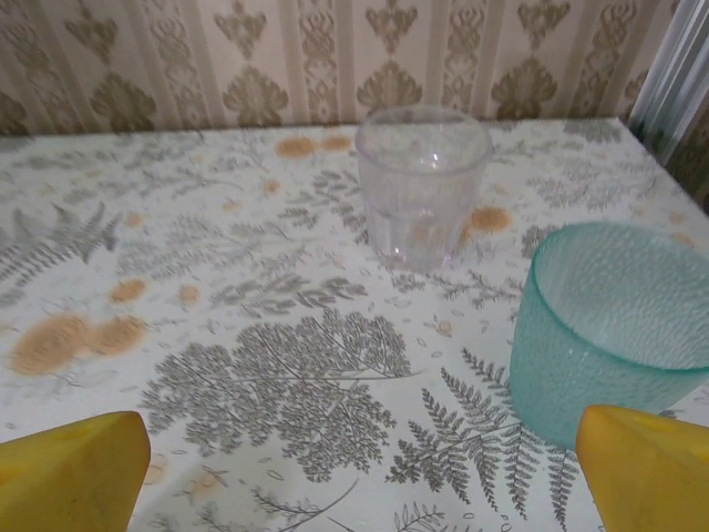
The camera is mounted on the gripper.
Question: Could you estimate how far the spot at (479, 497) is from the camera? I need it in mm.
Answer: 206

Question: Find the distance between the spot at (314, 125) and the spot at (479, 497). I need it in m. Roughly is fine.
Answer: 0.40

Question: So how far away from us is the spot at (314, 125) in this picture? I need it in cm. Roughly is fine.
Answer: 48

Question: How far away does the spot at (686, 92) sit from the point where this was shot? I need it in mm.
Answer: 422

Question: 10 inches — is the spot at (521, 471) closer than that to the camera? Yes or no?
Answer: yes

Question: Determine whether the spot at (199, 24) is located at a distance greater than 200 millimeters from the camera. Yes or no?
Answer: yes

